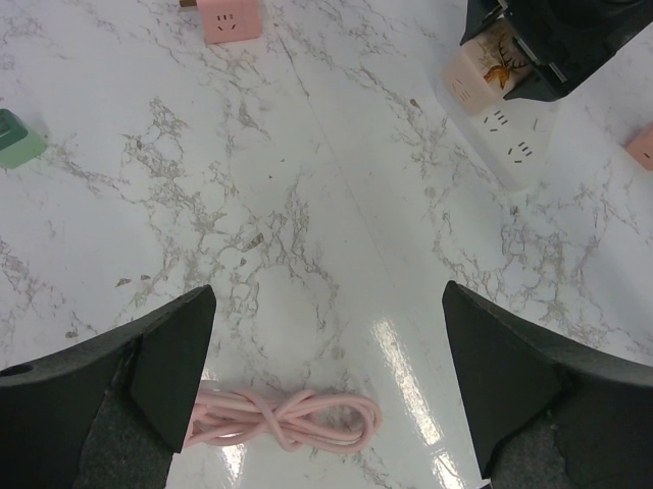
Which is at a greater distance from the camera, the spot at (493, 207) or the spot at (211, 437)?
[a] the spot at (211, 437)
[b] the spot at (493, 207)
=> b
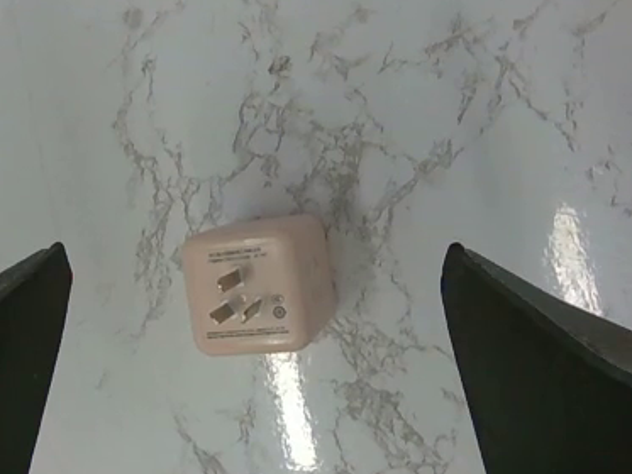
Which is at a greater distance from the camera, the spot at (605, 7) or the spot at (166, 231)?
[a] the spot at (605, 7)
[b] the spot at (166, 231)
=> b
